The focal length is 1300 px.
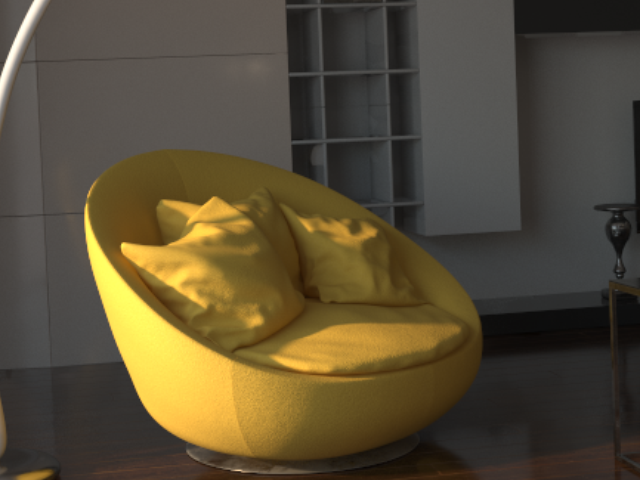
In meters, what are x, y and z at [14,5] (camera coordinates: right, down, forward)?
(-1.38, -1.06, 5.78)

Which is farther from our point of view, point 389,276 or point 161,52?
point 161,52

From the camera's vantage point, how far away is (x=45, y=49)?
582 cm

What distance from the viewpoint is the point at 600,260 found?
6.93 m

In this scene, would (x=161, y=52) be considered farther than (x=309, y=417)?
Yes

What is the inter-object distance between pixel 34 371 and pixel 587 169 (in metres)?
3.03

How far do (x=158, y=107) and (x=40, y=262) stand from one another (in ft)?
2.92

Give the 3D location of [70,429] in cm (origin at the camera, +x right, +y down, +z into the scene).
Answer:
(-91, 69, 477)

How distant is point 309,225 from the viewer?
15.2 feet

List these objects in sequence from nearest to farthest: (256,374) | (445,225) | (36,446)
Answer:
(256,374) → (36,446) → (445,225)

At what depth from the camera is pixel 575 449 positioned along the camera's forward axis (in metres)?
4.26

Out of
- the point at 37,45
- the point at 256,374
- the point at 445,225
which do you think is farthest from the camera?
the point at 445,225

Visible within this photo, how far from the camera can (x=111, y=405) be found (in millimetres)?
5133

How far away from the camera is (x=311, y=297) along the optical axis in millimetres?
4663

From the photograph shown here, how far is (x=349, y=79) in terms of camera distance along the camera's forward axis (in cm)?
651

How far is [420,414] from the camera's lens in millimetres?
4109

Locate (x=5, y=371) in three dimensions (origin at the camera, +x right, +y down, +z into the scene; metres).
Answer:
(-1.43, 0.59, 5.90)

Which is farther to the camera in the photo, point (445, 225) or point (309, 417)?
point (445, 225)

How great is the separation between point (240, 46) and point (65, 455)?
2.34 m

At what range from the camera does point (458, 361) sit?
4.27 meters

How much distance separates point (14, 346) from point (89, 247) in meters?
2.09

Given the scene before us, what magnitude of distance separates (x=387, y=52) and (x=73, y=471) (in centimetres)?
280

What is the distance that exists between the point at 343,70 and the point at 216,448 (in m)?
2.98
